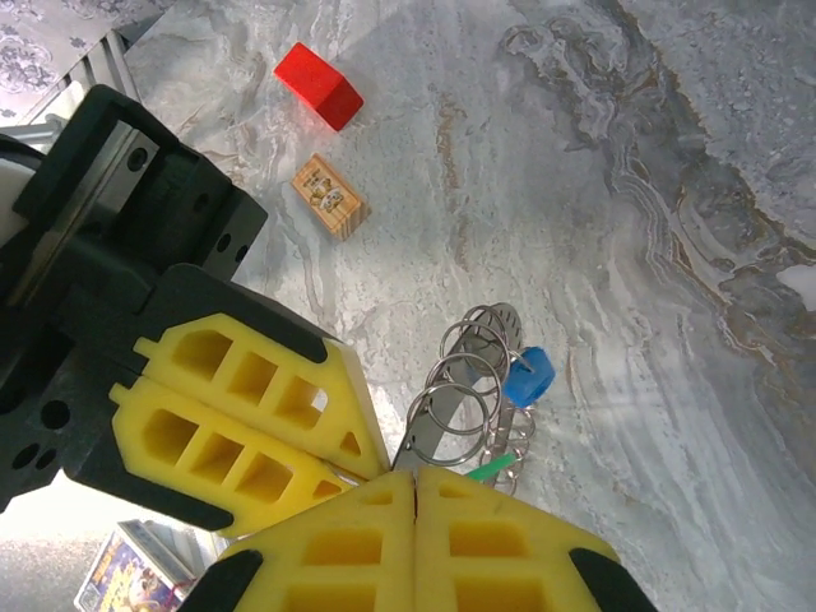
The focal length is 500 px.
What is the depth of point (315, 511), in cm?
7.5
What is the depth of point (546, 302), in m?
0.27
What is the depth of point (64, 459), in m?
0.10
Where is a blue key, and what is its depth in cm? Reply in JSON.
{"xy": [527, 378], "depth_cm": 15.1}
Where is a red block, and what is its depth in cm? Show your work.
Pixel: (319, 86)
Endpoints: (286, 55), (352, 115)
Size in the image = √((352 − 286)² + (115 − 55)²) = 89 px
Actual size ≈ 6.4 cm
Depth = focal length × actual size ÷ size in the image = 500 × 6.4 ÷ 89 = 36.0 cm
